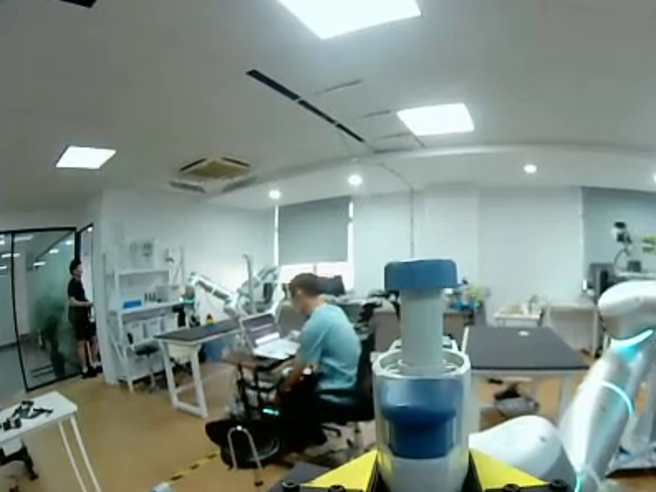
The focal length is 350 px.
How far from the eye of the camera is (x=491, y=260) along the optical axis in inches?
187.41

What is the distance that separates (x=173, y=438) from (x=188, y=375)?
1.80m

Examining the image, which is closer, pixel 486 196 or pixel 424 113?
pixel 424 113

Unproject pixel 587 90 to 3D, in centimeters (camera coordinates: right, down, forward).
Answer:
(177.1, -131.4, 193.8)

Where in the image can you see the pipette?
(421, 458)

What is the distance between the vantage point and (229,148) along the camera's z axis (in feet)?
11.95

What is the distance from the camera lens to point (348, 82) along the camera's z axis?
2.42 metres

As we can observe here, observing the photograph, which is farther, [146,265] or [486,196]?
[486,196]

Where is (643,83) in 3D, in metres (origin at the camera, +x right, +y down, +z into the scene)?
(2.008, -1.345, 1.545)

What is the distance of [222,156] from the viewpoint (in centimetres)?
387.7

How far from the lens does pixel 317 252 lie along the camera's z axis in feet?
19.92

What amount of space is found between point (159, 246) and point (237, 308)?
8.834 ft

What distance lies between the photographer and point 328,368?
74.29 inches

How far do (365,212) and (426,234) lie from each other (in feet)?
3.58

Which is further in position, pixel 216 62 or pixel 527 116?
pixel 527 116

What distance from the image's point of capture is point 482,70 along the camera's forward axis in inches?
81.65

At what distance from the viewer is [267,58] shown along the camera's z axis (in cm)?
206.2

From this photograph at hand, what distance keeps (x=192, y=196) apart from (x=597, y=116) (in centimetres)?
538.8
